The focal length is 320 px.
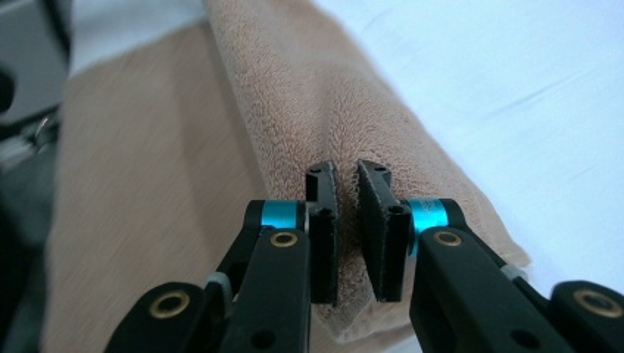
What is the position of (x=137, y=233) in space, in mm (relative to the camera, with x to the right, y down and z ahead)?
(-113, 37, 208)

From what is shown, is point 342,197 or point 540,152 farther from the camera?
point 540,152

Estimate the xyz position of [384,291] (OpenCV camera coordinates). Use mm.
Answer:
(20, 31, 86)

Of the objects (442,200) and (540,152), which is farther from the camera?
(540,152)

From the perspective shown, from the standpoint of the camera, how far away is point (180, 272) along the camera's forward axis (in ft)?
0.62

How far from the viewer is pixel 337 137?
0.16 m

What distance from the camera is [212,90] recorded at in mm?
269

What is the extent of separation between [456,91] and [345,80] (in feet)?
0.29

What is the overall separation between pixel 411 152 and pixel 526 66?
13.5cm

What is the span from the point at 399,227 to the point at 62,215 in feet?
0.82

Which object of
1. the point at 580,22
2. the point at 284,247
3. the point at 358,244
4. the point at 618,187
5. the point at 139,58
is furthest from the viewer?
the point at 139,58

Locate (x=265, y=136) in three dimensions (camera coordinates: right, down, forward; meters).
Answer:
(-0.024, -0.021, 0.165)

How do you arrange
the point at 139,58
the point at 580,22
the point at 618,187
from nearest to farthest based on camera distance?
the point at 618,187 → the point at 580,22 → the point at 139,58

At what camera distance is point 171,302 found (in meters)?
0.06

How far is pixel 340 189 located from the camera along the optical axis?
13.1cm

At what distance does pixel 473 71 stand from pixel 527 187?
96 millimetres

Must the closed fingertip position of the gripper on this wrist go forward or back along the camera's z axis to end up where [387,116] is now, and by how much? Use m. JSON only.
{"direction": "forward", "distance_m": 0.055}

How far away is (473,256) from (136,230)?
20.9cm

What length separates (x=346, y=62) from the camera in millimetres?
205

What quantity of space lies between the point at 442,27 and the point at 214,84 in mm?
194

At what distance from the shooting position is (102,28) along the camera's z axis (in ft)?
1.19

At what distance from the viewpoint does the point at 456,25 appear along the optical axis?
254mm

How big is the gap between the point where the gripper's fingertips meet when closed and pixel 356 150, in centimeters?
4.0

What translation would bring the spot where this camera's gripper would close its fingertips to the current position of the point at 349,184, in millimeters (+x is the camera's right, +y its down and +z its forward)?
(7, -3, 20)

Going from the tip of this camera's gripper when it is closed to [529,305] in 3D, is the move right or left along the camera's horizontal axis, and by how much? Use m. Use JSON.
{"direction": "right", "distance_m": 0.026}

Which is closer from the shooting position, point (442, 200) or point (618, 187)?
point (442, 200)

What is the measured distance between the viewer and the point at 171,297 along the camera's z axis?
5.6 cm
